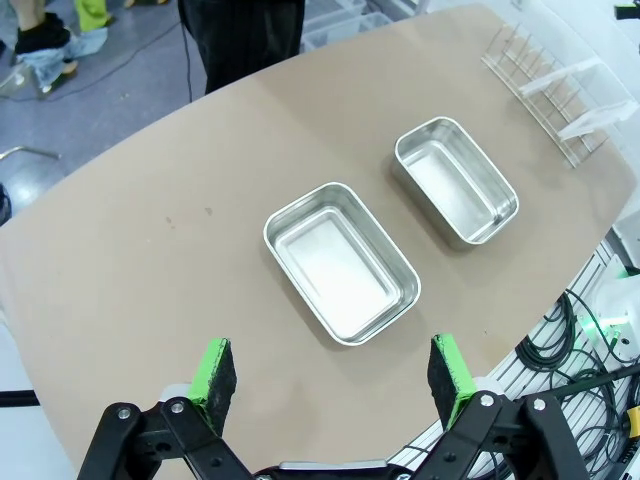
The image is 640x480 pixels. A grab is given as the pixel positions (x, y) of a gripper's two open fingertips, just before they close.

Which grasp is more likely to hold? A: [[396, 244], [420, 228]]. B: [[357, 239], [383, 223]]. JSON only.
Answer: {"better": "B", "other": "misses"}

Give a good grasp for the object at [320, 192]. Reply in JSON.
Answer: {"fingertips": [[356, 244], [383, 218]]}

